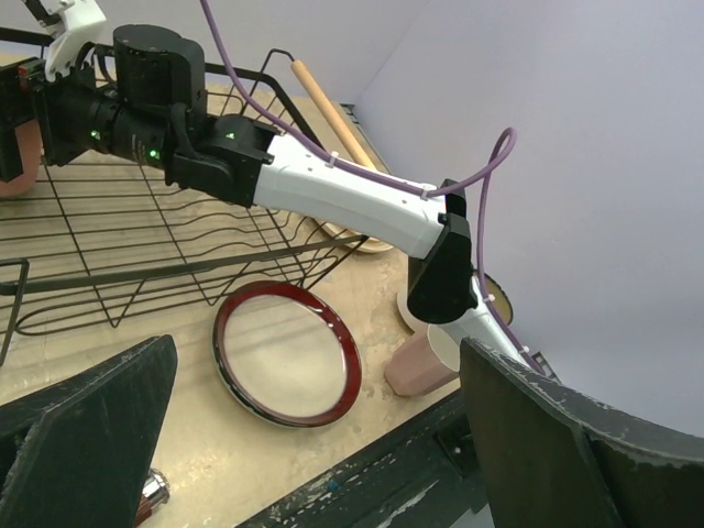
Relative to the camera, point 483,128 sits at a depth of ninety-nine centimetres.
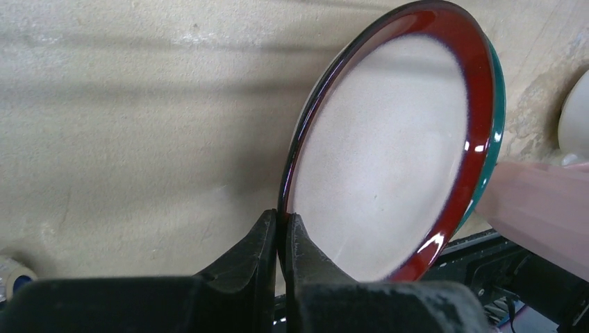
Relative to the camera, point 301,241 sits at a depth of ten centimetres.
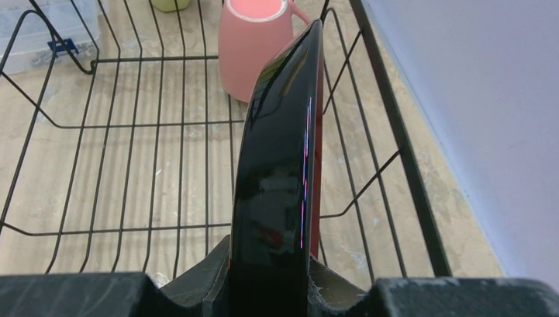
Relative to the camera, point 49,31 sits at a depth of thirty-nine centimetres.
